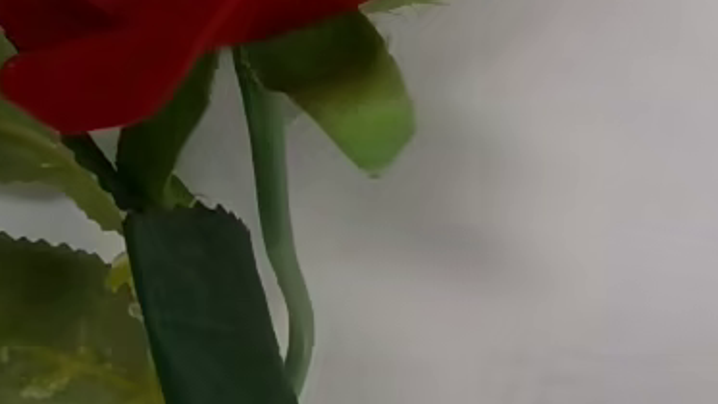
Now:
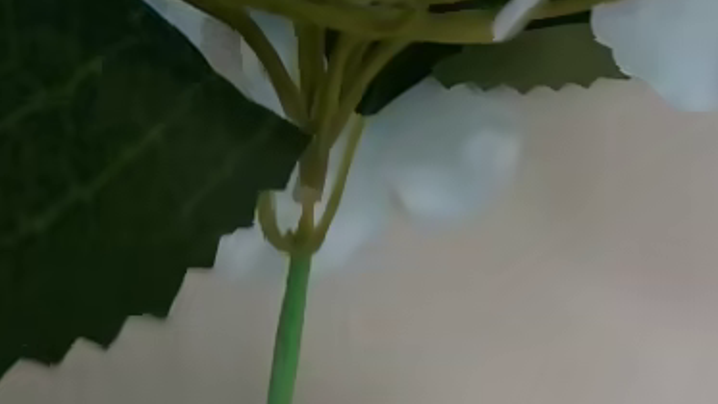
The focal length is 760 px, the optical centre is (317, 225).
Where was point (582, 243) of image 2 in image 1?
out of view
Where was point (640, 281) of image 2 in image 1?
out of view
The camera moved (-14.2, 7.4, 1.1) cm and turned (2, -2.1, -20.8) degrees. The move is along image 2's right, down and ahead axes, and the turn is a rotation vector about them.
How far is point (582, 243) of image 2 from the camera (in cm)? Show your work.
Same point in image 1: out of view, so can't triangulate
Depth: about 15.4 cm
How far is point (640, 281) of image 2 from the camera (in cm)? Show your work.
Same point in image 1: out of view, so can't triangulate
Depth: about 15.4 cm
